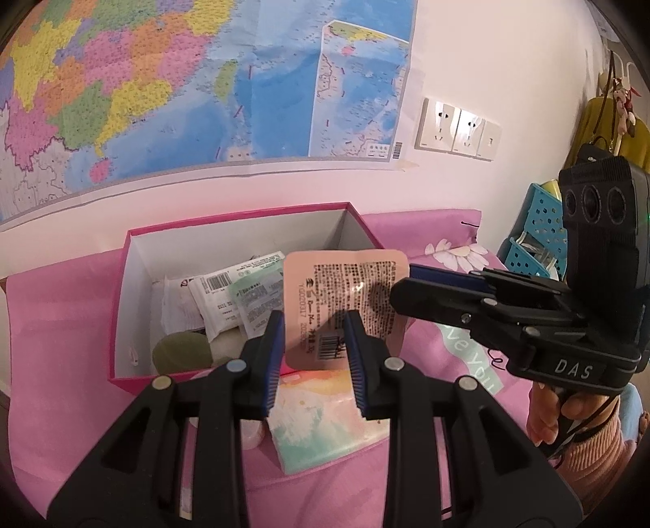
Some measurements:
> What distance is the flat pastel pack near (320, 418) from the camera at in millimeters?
About 164 millimetres
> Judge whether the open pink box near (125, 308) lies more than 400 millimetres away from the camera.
No
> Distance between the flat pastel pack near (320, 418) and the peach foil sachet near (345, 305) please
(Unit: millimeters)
About 110 millimetres
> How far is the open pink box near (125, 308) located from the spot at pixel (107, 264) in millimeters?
About 135 millimetres
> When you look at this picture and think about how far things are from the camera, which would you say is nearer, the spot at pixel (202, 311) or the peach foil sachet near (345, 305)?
The peach foil sachet near (345, 305)
